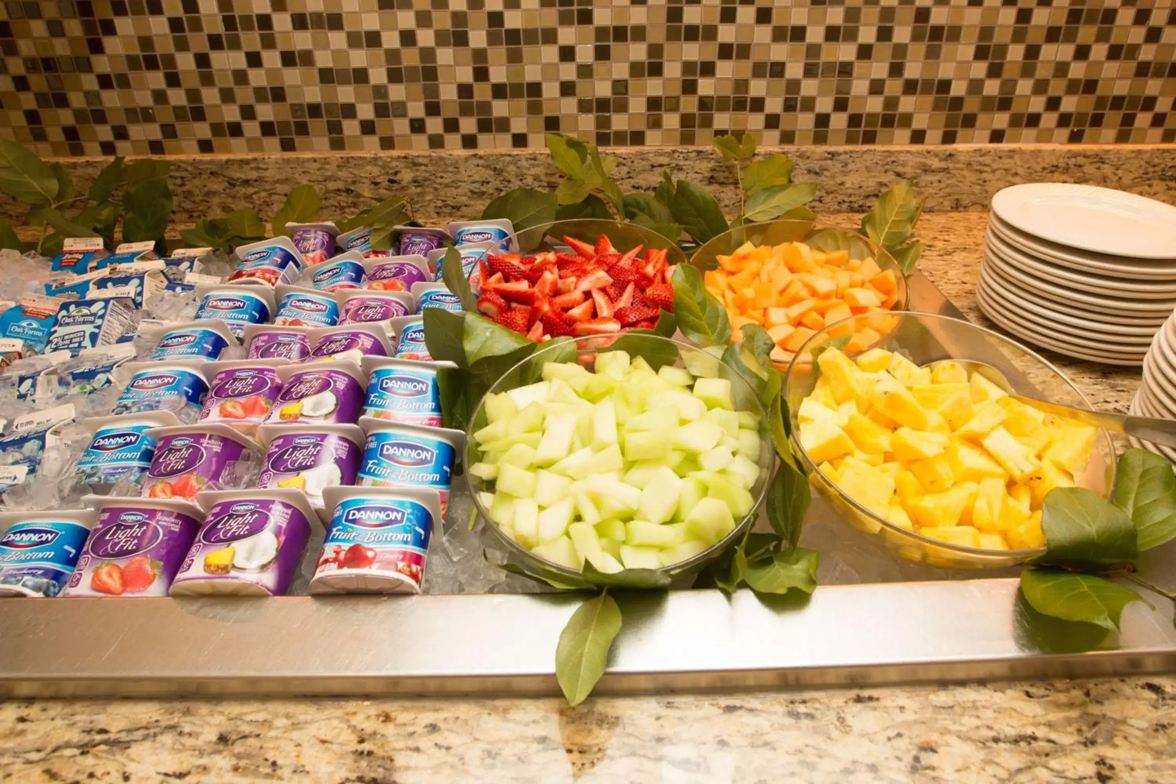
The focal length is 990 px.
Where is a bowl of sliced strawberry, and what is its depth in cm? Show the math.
Pixel: (581, 281)
Edge pixels: (480, 293), (685, 260)
Apparent size = √((685 - 480)² + (293 - 260)²) = 208 px
Real size ≈ 16.3 cm
Depth = focal length × real size / apparent size = 990 × 16.3 / 208 = 77.6 cm
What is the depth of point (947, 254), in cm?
94.0
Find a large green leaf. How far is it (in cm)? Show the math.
Pixel: (1076, 596)
Edge pixels: (1021, 584), (1140, 599)
Apparent size = √((1140 - 1021)² + (599 - 584)²) = 120 px
Real size ≈ 6.4 cm
Depth = focal length × real size / apparent size = 990 × 6.4 / 120 = 52.8 cm
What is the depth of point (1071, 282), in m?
0.74
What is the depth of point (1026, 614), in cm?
54.7
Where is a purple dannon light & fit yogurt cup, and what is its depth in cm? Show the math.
Pixel: (246, 543)
Edge pixels: (169, 592), (309, 504)
Apparent size = √((309 - 169)² + (592 - 504)²) = 165 px
Real size ≈ 9.5 cm
Depth = focal length × real size / apparent size = 990 × 9.5 / 165 = 57.0 cm
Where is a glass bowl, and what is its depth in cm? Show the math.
Pixel: (923, 352)
Edge pixels: (796, 356), (1109, 490)
Apparent size = √((1109 - 796)² + (490 - 356)²) = 340 px
Real size ≈ 22.3 cm
Depth = focal length × real size / apparent size = 990 × 22.3 / 340 = 64.9 cm
